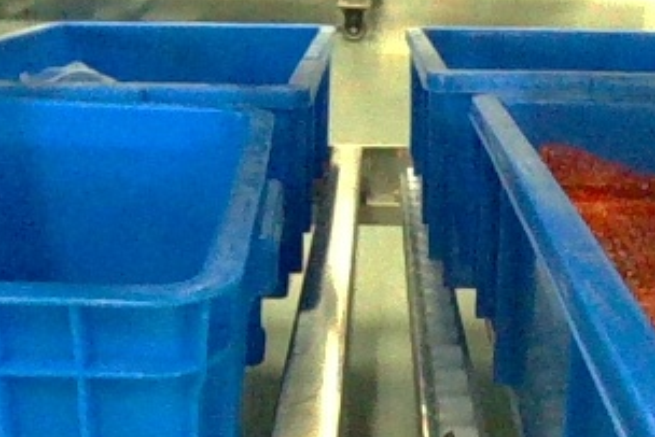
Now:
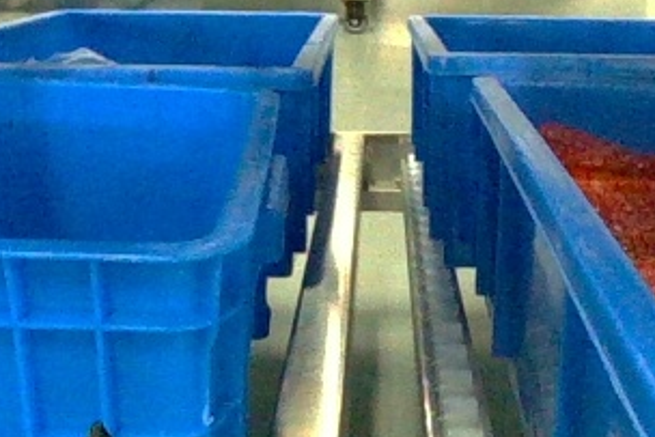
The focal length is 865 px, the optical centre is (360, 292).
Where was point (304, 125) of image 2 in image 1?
[300, 145]
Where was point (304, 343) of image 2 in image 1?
[300, 371]
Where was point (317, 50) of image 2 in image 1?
[314, 66]
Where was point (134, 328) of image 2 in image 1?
[119, 374]
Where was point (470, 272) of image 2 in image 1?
[470, 293]
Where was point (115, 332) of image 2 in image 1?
[98, 379]
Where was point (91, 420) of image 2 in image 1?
out of view
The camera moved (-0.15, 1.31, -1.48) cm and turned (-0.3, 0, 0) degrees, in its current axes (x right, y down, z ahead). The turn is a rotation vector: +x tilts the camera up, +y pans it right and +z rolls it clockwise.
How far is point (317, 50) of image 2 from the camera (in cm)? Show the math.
Match in image 1: (314, 66)
Lens distortion: small
Corrected for the turn = (314, 66) rotated by (0.3, 0, 0) degrees = (314, 61)
Parallax in y = 61 - 50 = 11 px
Pixels from centre = 61 - 292 = -231 px
Depth = (focal length * move down - pixels from centre * move ahead) / parallax = (865 * 1.31 - (-231) * (-1.48)) / 11 = (1133.15 - 341.88) / 11 = 791.27 / 11 = 71.9 cm
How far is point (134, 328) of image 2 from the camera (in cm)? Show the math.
Match in image 1: (119, 374)
Lens distortion: small
Corrected for the turn = (119, 374) rotated by (0.3, 0, 0) degrees = (119, 369)
Parallax in y = 369 - 328 = 41 px
Pixels from centre = 369 - 292 = 77 px
Depth = (focal length * move down - pixels from centre * move ahead) / parallax = (865 * 1.31 - 77 * (-1.48)) / 41 = (1133.15 - (-113.96)) / 41 = 1247.11 / 41 = 30.4 cm
